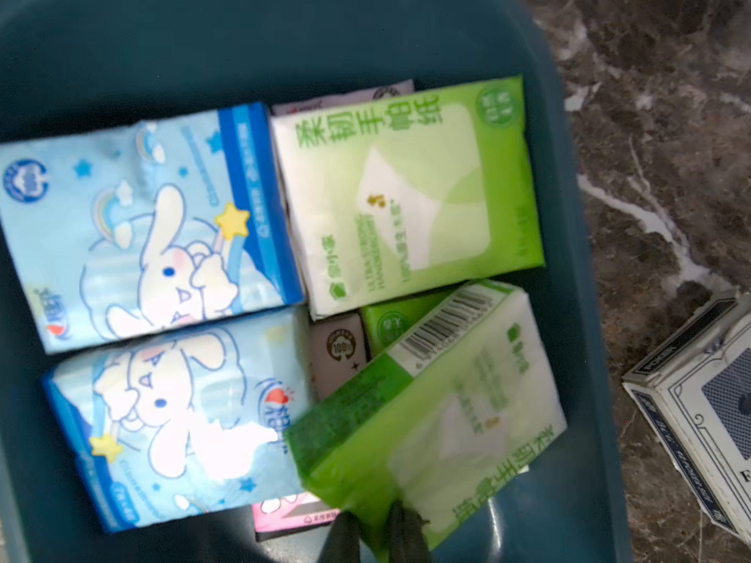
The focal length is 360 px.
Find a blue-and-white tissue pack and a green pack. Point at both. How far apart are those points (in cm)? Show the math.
Blue-and-white tissue pack: pixel (144, 218), depth ≈ 9.5 cm
Green pack: pixel (407, 174), depth ≈ 9.9 cm
Offset across the image ≈ 7.2 cm
Depth offset = 9.9 − 9.5 = 0.4 cm
Distance = √(offset across the image² + depth offset²) = √(7.2² + 0.4²) = 7.2 cm
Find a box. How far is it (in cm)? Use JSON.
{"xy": [731, 405], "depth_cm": 16.0}
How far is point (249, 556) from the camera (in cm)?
15.8
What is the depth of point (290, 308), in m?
0.10
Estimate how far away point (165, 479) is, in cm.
10.1
